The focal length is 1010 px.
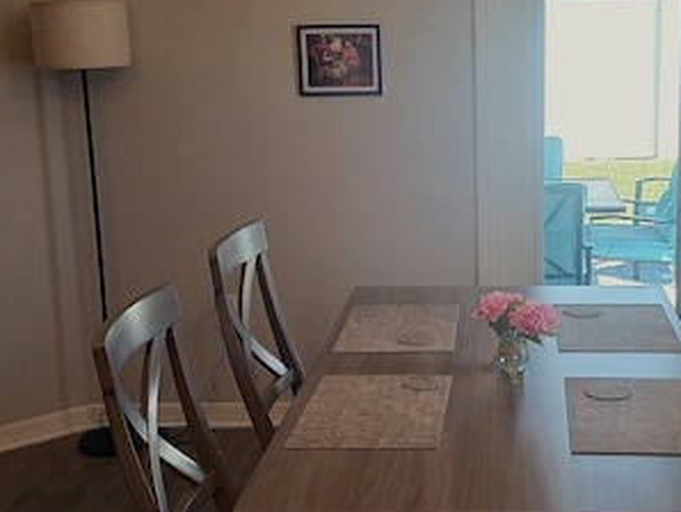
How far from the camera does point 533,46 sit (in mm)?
3566

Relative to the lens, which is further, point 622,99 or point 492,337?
point 622,99

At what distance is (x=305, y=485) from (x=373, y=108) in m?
2.14

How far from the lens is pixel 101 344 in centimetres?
185

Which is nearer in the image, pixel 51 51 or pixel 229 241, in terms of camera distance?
pixel 229 241

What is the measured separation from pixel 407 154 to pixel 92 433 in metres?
1.58

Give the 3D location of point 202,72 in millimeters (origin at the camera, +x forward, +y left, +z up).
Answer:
(3733, 503, 675)

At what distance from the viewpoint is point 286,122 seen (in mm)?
3748

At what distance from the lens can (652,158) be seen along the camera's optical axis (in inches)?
141

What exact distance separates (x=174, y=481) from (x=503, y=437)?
4.83 feet

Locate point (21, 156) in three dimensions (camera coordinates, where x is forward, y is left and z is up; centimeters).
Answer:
(378, 116, 37)

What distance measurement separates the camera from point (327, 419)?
2.04 meters

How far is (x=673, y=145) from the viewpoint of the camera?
3565mm

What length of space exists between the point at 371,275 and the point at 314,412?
1.78m

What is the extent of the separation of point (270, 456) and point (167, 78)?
2.17m

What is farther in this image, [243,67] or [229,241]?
[243,67]

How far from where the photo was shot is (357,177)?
376cm

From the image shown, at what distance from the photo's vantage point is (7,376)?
153 inches

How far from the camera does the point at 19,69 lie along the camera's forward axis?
3.72 m

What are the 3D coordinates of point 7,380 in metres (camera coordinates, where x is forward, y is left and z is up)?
(3.89, 1.23, -0.46)

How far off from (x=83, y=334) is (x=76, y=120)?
84 centimetres
